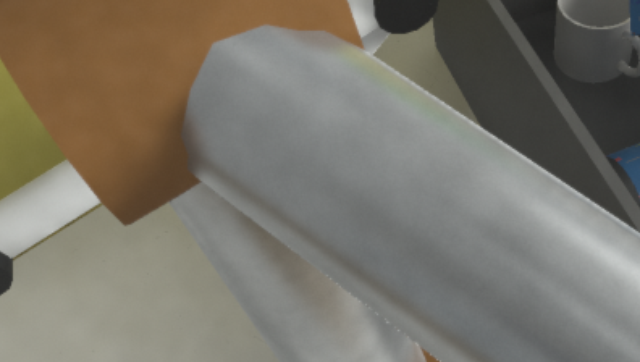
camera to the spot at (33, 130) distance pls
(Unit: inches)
about 32.4 inches
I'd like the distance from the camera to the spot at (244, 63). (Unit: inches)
about 10.9 inches
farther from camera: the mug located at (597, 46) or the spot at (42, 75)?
the mug located at (597, 46)
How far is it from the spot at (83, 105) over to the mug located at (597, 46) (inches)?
about 25.2 inches
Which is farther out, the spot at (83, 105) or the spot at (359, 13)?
the spot at (359, 13)
